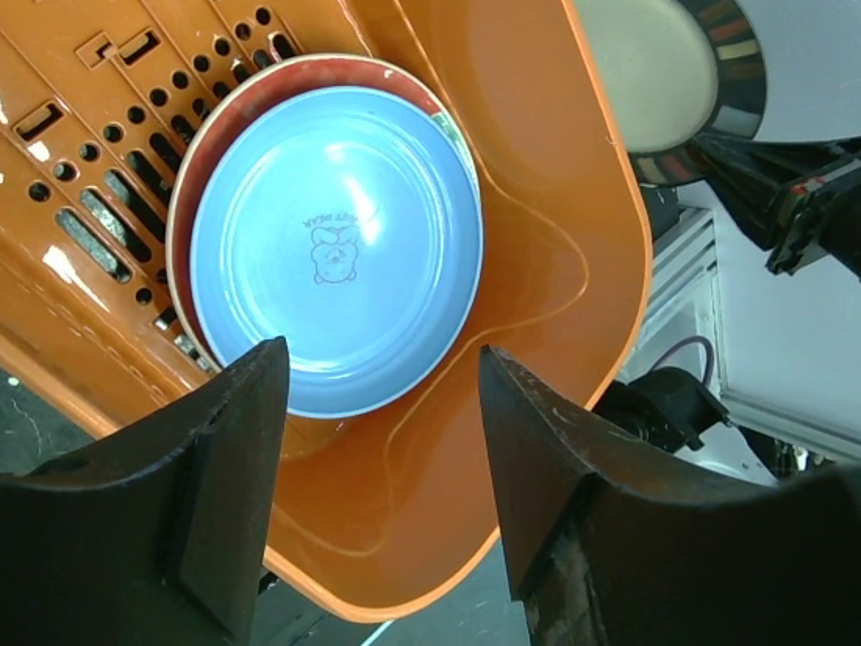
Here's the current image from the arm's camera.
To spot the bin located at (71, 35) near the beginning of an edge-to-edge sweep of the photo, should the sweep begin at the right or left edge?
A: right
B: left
B: left
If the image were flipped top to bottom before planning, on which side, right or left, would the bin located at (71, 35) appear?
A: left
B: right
A: left
